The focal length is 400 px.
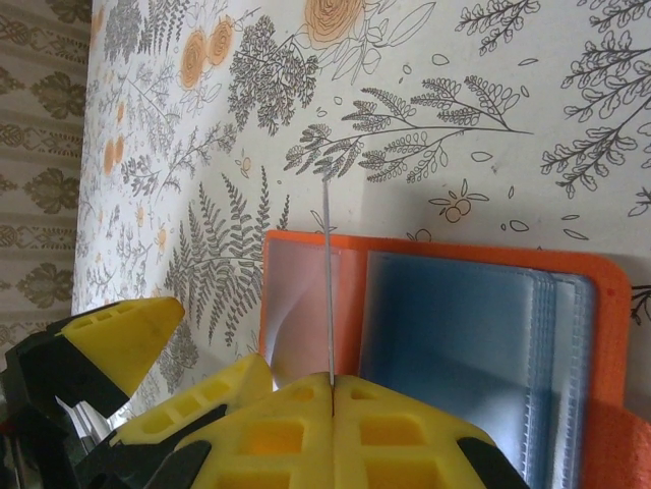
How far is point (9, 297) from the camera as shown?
22.07 inches

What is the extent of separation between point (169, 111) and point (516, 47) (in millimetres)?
264

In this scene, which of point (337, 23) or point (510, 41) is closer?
point (510, 41)

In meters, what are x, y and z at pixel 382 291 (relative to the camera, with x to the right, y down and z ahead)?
(0.018, 0.015, 0.129)

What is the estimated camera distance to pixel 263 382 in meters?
0.17

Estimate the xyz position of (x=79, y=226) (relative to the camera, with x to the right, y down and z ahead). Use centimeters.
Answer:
(-33.3, -2.3, 52.7)

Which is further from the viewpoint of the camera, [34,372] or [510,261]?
[34,372]

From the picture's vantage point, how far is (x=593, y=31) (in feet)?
0.32

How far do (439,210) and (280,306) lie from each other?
0.09 m

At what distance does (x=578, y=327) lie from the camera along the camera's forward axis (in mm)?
90

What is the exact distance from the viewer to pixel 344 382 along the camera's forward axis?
0.279 ft

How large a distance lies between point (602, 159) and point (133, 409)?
0.37m

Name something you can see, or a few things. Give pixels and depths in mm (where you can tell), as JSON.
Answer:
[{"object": "blurred bluish sleeves", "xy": [458, 326], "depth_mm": 108}, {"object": "card", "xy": [328, 286]}]

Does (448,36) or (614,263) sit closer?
(614,263)

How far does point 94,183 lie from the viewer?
477 millimetres

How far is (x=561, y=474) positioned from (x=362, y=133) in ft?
0.40

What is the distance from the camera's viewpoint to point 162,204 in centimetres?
30.6

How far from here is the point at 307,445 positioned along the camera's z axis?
0.207 ft
